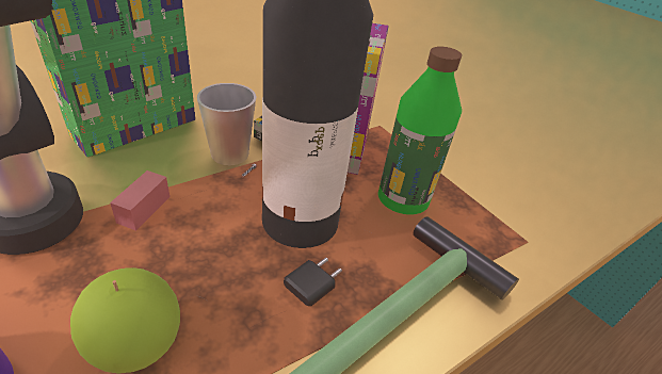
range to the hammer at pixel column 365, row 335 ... 37.1 cm.
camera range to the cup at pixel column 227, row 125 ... 52.5 cm.
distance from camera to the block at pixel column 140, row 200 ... 45.8 cm.
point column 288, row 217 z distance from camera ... 44.6 cm.
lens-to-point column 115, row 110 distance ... 54.9 cm.
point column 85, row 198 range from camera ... 49.5 cm.
